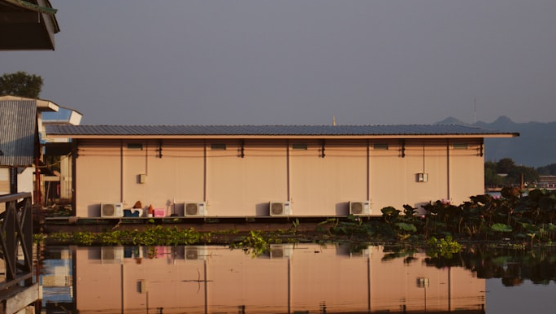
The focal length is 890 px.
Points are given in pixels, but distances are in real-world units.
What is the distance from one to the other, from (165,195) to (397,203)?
299 inches

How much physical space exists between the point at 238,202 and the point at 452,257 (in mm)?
11327

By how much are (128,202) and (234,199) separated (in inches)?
134

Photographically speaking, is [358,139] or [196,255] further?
[358,139]

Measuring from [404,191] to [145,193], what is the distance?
849 cm

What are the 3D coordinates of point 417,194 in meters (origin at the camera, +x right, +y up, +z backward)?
(4.65, -1.23, -29.59)

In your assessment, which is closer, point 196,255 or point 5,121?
point 196,255

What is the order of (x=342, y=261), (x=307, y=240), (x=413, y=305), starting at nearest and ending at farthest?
1. (x=413, y=305)
2. (x=342, y=261)
3. (x=307, y=240)

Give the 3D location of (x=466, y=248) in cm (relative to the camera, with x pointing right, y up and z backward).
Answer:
(457, -222, -2149)

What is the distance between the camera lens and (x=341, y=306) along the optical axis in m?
12.0

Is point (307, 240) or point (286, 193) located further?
point (286, 193)

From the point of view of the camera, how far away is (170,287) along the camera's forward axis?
14067mm

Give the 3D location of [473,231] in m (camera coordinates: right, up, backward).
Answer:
(5.47, -2.08, -24.73)

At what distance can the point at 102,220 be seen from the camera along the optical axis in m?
28.8

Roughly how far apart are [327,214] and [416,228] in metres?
4.65

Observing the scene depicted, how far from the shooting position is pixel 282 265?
1742cm

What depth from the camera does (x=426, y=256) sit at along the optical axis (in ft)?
63.5

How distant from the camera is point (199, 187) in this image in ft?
95.5

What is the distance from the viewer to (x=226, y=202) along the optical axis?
29.2 m

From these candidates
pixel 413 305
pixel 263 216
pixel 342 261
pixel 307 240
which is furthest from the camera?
pixel 263 216

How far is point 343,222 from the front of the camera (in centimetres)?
2691

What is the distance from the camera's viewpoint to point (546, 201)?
23754 millimetres

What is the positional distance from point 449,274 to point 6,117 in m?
21.2
